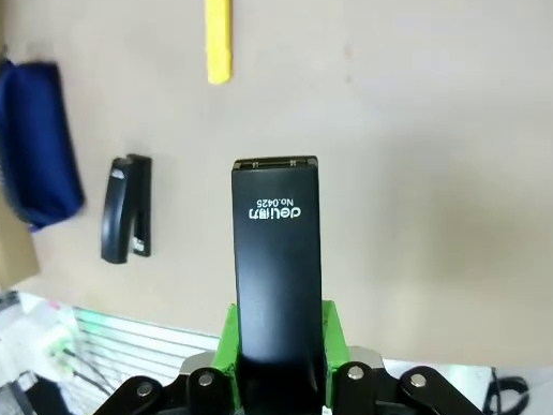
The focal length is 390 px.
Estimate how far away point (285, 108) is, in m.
0.33
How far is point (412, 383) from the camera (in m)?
0.10
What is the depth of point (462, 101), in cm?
26.3
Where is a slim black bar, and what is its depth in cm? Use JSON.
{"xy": [277, 246], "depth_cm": 12.8}
